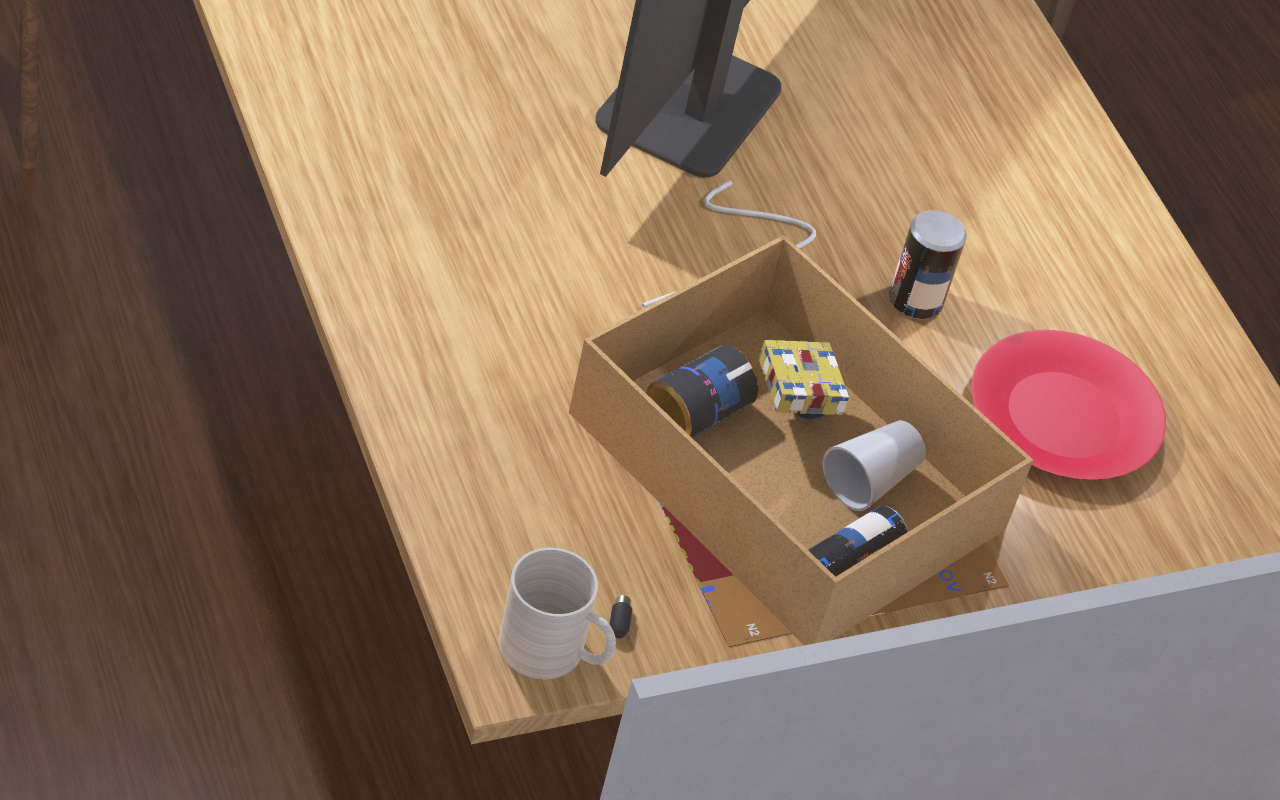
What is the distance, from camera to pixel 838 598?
302.0cm

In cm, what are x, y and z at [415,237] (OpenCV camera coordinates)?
(-26.0, -18.8, 338.8)

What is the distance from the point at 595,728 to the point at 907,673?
1.53 meters

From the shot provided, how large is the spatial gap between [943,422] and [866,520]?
16.6cm

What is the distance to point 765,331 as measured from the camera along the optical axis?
337.3 cm

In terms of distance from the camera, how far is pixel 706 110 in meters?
3.58

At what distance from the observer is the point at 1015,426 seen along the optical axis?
3334 millimetres

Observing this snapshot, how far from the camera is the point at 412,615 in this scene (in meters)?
4.11

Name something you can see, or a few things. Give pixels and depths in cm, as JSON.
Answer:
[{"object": "cup", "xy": [872, 463], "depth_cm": 316.4}, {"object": "plug", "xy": [621, 616], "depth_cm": 303.7}]

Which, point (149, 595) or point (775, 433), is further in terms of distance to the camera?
point (149, 595)

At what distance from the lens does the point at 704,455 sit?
307.2cm

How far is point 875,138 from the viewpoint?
11.914ft

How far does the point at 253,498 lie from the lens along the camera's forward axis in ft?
13.78

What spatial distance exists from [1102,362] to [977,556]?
0.35 meters

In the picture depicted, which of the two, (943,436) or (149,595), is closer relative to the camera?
(943,436)

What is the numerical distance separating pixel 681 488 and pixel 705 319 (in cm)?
25.8

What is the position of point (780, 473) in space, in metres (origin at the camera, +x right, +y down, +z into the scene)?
(0.155, 0.081, 3.230)

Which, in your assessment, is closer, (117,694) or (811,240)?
(811,240)
